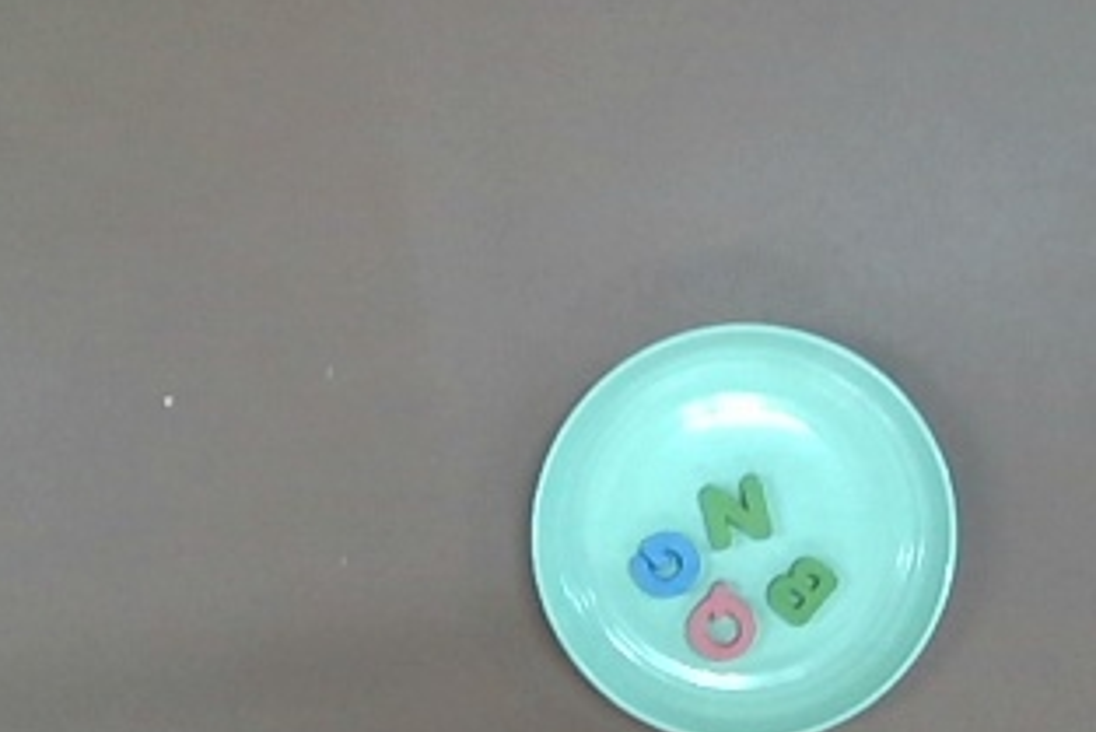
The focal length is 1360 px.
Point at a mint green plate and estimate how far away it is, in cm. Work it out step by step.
Location: (744, 534)
Opposite edges: (533, 535), (954, 535)
Span in the image = 954 - 533 = 421 px
True span ≈ 19.8 cm
Depth = focal length · true span / span in the image = 1360 · 19.8 / 421 = 64.0 cm
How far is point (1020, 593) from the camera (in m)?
0.66
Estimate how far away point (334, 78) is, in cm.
65.0
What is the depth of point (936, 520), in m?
0.64
